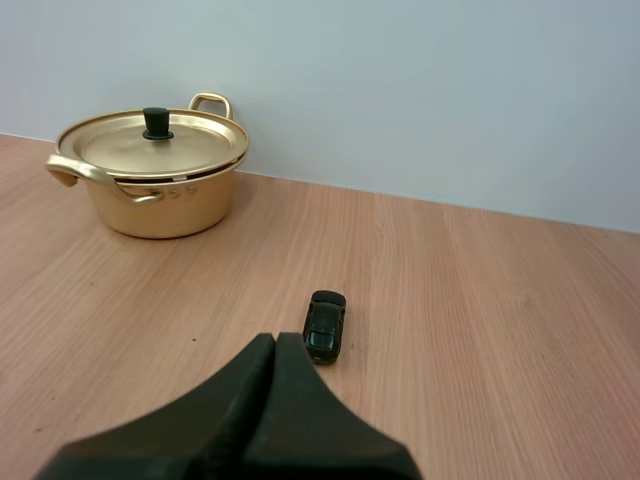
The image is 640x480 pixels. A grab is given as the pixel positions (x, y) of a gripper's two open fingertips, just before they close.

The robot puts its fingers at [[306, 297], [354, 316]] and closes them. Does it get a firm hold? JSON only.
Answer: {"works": true}

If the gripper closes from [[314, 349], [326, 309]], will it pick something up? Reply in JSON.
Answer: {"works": false, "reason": "too_narrow"}

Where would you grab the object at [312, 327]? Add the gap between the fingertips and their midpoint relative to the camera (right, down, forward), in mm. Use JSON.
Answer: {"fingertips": [[290, 322], [356, 334]], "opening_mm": 49, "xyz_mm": [1, 63, 287]}

